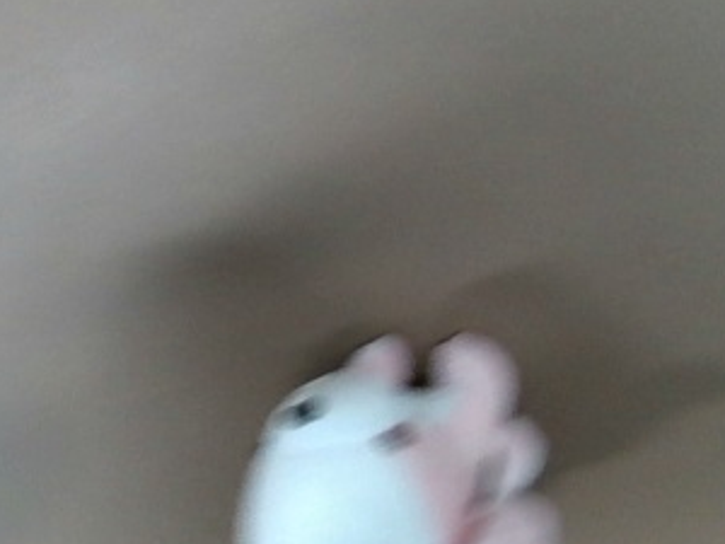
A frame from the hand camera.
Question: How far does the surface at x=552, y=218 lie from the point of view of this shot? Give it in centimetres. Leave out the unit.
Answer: 48.8

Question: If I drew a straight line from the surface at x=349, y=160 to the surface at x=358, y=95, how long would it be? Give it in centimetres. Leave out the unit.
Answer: 3.6

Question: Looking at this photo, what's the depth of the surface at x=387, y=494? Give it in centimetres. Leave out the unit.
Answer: 40.6

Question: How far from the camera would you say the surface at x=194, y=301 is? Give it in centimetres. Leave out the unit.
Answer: 57.2

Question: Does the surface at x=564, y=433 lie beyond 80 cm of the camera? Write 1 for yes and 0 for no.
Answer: 0

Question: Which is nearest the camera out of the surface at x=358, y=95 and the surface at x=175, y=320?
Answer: surface at x=358, y=95

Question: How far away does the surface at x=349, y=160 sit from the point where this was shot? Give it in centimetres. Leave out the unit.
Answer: 50.6

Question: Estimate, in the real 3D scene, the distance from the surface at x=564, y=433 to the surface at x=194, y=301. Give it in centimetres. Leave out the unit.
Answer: 22.8

